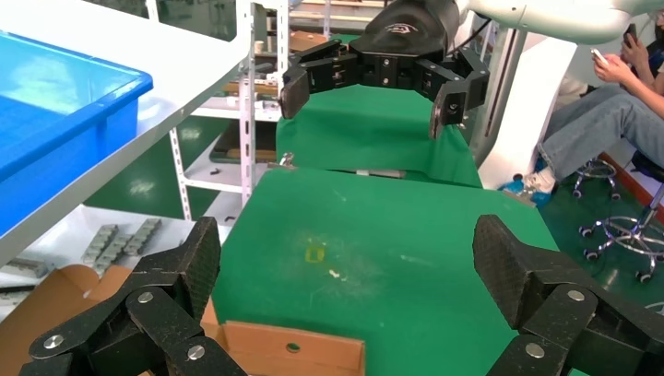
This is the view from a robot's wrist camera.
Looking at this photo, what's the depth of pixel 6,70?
42.6 cm.
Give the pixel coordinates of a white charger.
Not in frame.
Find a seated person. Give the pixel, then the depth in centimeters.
636,95, 166.8 cm
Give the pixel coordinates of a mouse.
Not in this picture.
